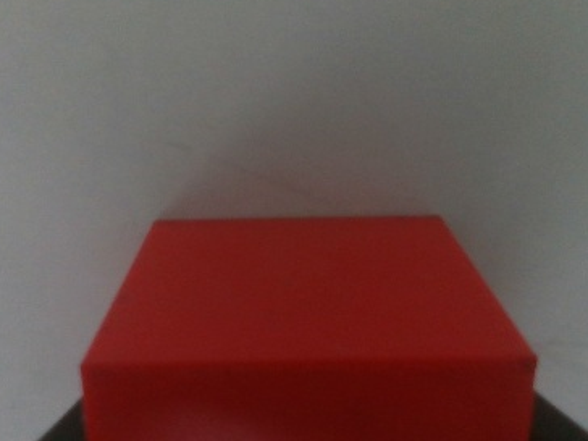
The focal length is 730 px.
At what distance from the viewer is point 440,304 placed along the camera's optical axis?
9.5 centimetres

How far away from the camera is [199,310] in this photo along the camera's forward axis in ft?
0.30

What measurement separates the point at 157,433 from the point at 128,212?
0.05 metres

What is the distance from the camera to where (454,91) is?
12.4 centimetres

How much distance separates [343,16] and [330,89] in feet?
0.04

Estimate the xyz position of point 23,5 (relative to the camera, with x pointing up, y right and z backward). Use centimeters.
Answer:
(3.4, -4.3, -11.8)

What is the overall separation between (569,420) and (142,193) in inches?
3.00

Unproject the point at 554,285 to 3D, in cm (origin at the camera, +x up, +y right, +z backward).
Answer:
(-1.2, 4.8, -13.5)

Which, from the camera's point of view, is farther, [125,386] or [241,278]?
[241,278]

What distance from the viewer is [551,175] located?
129 mm

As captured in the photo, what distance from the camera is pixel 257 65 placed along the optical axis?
122 millimetres

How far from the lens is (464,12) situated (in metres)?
0.12

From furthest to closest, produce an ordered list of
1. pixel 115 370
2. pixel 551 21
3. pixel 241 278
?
pixel 551 21
pixel 241 278
pixel 115 370

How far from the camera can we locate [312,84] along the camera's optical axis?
0.12 metres

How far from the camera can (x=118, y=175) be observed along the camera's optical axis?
0.13 metres

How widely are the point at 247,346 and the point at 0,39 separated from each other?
0.07m

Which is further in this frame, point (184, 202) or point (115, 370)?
point (184, 202)

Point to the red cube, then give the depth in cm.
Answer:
[309,361], 8.0 cm
